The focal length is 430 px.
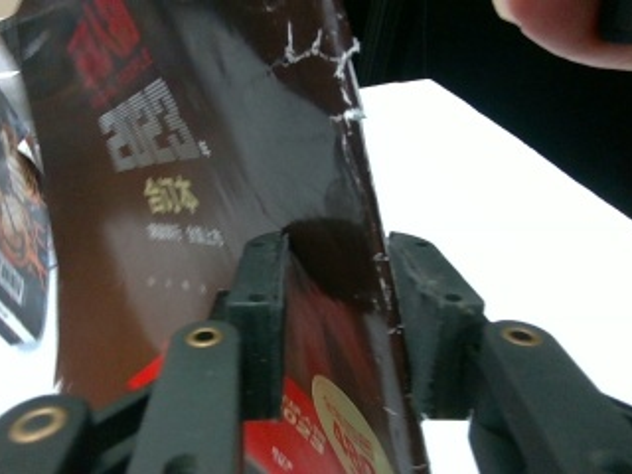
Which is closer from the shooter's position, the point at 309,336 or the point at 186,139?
the point at 309,336

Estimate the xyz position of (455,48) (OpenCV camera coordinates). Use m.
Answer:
(0.426, -0.579, 1.325)

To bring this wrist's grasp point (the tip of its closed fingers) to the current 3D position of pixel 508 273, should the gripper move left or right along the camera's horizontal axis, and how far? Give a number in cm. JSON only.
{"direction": "right", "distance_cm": 15.4}

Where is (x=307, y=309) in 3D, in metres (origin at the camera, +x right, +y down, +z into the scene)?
(-0.002, 0.018, 0.106)

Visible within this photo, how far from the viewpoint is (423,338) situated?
0.264 ft

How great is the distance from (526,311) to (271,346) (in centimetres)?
31.2

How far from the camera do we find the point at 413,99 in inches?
22.49

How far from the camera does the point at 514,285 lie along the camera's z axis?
35.1cm

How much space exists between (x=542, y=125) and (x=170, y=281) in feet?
4.047

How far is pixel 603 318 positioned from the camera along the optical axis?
339 mm

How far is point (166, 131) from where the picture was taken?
16.3 centimetres

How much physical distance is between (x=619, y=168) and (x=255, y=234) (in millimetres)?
1184

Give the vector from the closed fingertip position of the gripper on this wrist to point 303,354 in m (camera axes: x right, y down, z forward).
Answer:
(-0.009, 0.024, 0.000)

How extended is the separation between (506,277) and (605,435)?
33.0 centimetres

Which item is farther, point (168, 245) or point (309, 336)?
point (168, 245)

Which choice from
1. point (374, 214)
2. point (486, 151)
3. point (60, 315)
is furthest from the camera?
point (486, 151)

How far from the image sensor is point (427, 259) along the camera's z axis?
0.298 feet

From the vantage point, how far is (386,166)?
449 millimetres

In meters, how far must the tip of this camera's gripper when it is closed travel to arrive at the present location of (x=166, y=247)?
0.102

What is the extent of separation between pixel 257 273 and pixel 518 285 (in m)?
0.320

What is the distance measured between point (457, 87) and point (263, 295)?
1.446 m

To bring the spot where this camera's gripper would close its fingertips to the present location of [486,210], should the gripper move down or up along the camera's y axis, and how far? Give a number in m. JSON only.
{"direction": "up", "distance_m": 0.033}

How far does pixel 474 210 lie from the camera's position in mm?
417

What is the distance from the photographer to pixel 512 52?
3.876 ft

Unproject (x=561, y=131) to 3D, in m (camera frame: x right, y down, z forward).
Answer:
(0.639, -0.275, 1.132)

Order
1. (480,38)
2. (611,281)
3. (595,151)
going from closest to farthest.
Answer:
(611,281) → (595,151) → (480,38)

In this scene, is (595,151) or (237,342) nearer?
(237,342)
